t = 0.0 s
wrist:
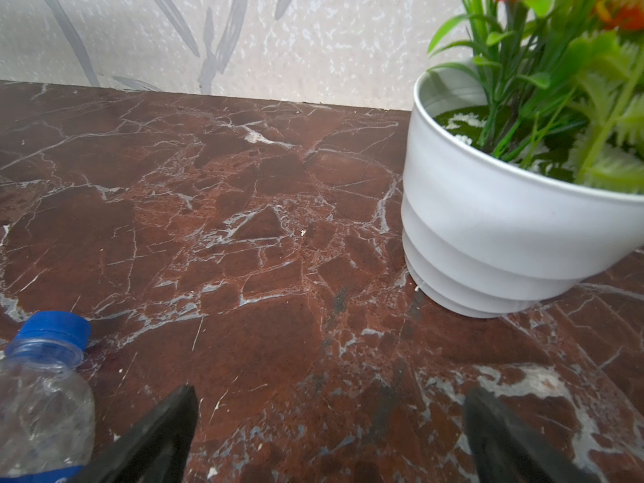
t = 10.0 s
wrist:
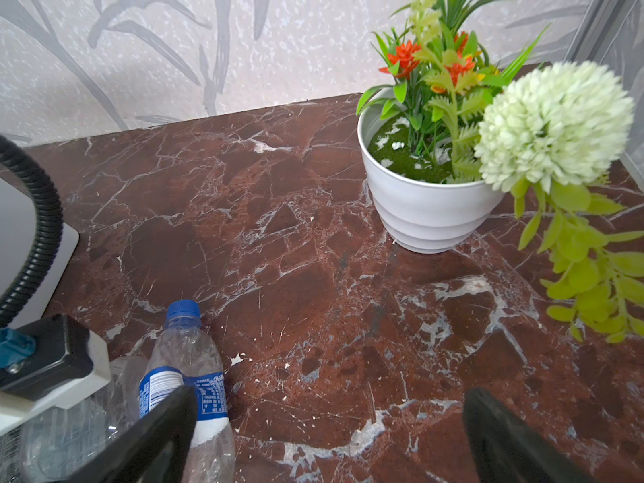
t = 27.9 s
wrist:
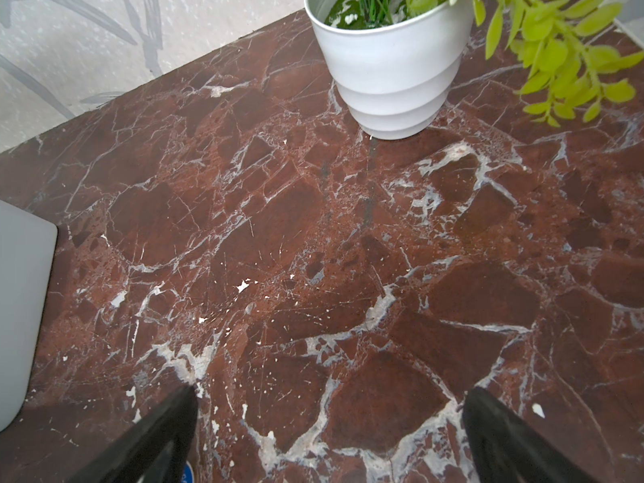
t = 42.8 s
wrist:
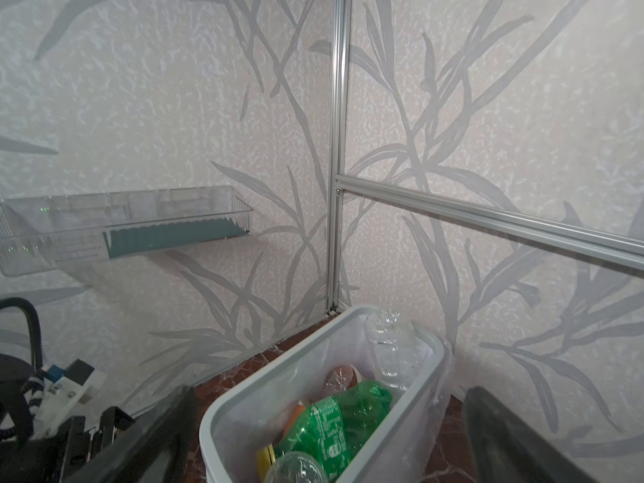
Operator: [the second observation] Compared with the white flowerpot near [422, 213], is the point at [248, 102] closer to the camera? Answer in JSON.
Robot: {"estimate": false}
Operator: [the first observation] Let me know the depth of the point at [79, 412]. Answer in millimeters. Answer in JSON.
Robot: {"estimate_mm": 143}
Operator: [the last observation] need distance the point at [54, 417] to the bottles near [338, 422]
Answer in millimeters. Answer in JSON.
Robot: {"estimate_mm": 326}
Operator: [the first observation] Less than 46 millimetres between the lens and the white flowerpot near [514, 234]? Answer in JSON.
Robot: {"estimate": false}
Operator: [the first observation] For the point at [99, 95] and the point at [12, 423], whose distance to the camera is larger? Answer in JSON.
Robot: {"estimate": "point at [99, 95]"}
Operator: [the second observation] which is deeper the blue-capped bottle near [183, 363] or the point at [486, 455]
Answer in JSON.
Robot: {"estimate": "blue-capped bottle near [183, 363]"}
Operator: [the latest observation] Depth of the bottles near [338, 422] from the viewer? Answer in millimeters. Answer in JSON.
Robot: {"estimate_mm": 300}
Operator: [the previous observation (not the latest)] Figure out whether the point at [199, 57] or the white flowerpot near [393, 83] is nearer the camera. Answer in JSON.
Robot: {"estimate": "white flowerpot near [393, 83]"}
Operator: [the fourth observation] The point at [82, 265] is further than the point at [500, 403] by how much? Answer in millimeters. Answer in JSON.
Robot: {"estimate_mm": 426}
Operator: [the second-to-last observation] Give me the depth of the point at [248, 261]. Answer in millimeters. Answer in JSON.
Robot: {"estimate_mm": 275}
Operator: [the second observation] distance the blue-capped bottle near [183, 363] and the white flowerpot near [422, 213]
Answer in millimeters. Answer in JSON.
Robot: {"estimate_mm": 226}
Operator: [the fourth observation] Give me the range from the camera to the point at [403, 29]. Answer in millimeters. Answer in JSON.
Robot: {"estimate_mm": 559}
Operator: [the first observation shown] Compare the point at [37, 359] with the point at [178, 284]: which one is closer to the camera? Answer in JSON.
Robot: {"estimate": "point at [37, 359]"}
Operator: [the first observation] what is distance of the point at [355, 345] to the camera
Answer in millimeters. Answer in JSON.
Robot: {"estimate_mm": 174}
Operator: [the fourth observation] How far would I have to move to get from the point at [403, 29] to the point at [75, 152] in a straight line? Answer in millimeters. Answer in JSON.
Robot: {"estimate_mm": 643}
